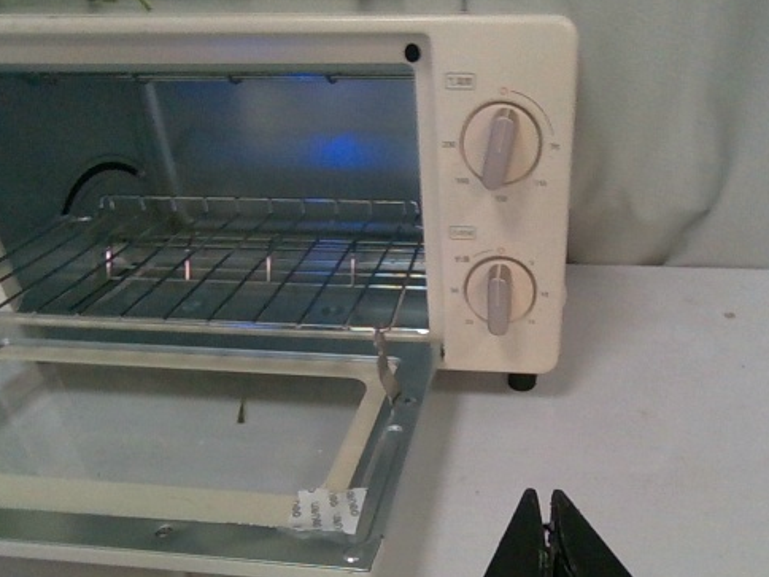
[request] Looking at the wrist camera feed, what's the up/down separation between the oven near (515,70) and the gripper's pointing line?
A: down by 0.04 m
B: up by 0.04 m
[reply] B
